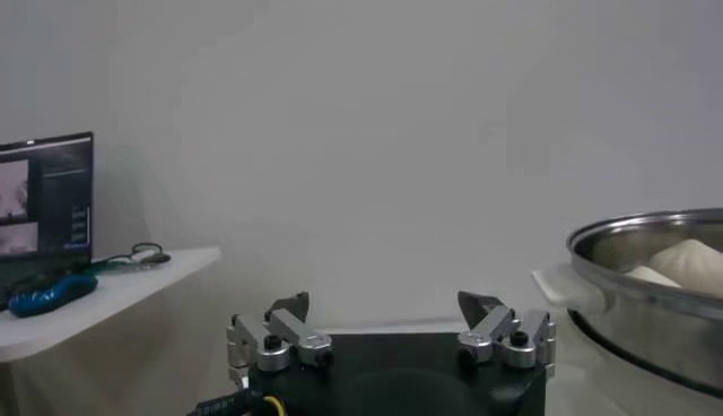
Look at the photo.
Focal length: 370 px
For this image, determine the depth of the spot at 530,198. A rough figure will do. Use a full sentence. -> From the look of it, the spot at 530,198 is 67 centimetres from the camera.
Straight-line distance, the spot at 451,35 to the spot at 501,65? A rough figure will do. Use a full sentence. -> The vector from the spot at 451,35 to the spot at 501,65 has a length of 10 centimetres.
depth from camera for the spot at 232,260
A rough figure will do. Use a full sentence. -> The spot at 232,260 lies at roughly 80 centimetres from the camera.
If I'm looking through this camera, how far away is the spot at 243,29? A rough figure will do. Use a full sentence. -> The distance between the lens and the spot at 243,29 is 72 centimetres.
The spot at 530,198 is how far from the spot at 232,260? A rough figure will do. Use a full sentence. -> The Euclidean distance from the spot at 232,260 to the spot at 530,198 measures 61 centimetres.
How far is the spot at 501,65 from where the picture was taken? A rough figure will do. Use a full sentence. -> Along the camera's viewing axis, the spot at 501,65 is 65 centimetres out.
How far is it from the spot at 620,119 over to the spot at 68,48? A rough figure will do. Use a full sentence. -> Between the spot at 620,119 and the spot at 68,48, the distance is 111 centimetres.
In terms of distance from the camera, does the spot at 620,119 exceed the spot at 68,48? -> No
